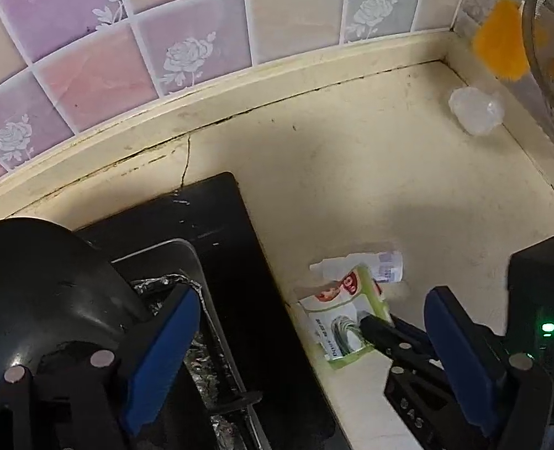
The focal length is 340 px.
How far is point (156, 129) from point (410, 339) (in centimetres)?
29.9

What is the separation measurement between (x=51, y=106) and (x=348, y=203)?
0.298 m

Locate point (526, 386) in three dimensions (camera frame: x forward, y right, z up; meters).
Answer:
(0.060, 0.060, -0.042)

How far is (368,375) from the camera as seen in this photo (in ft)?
0.798

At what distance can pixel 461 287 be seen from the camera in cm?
26.4

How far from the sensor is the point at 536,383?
0.196 ft

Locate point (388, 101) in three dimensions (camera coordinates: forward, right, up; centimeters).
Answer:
(35.1, 12.4, 13.8)

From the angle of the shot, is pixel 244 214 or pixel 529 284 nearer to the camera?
pixel 529 284

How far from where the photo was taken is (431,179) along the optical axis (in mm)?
309

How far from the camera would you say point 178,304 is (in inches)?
4.21

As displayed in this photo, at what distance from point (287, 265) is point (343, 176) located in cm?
10.2

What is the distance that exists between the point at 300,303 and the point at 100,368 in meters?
0.205

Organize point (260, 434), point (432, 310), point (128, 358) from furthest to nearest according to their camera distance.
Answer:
point (260, 434), point (432, 310), point (128, 358)

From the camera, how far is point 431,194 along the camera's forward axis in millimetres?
302

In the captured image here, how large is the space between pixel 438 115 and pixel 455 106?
3.2cm

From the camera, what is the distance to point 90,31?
8.37 inches

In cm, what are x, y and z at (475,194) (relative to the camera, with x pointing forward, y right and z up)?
(29.8, 19.8, 2.8)

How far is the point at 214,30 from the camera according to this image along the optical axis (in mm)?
262

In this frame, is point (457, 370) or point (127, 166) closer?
point (457, 370)

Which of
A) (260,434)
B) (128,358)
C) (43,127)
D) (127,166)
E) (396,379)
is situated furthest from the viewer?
(127,166)

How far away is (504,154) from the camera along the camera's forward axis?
31.4 centimetres

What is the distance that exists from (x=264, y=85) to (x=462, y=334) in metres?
0.310
